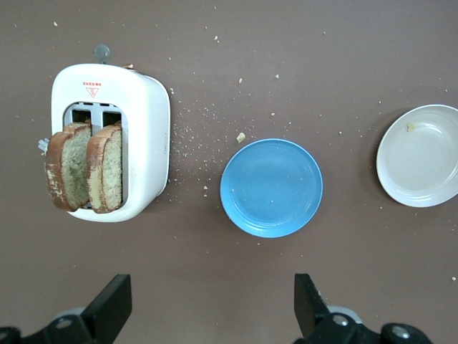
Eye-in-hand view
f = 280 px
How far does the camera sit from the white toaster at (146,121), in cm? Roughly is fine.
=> 39
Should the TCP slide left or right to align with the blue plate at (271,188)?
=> right
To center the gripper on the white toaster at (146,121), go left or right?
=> left
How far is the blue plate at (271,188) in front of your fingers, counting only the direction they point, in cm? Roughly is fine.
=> 39
